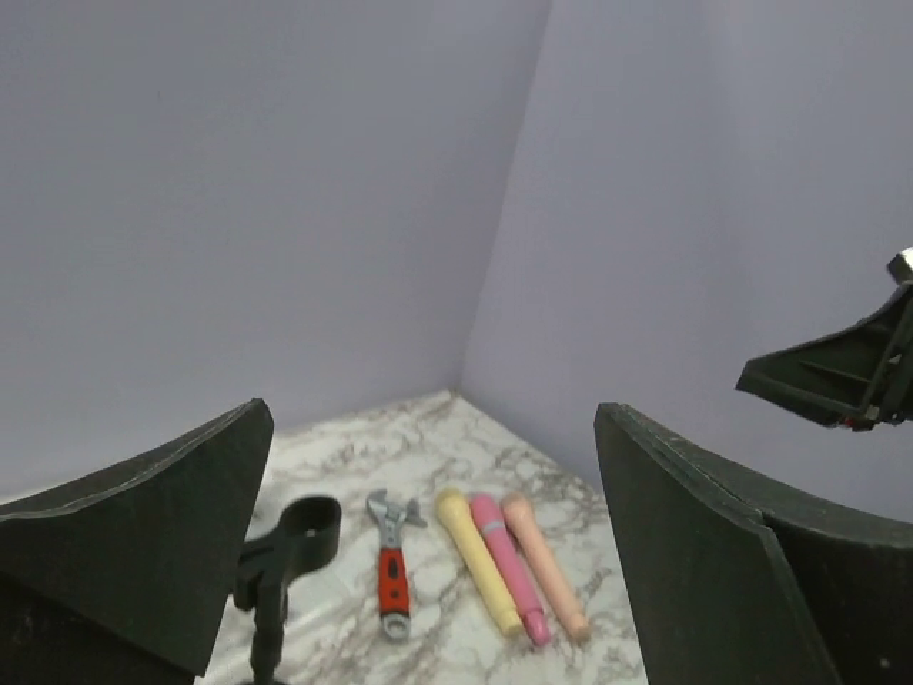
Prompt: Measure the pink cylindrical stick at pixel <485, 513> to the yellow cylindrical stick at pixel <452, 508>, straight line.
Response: 4.8cm

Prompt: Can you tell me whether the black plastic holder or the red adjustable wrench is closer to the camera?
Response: the black plastic holder

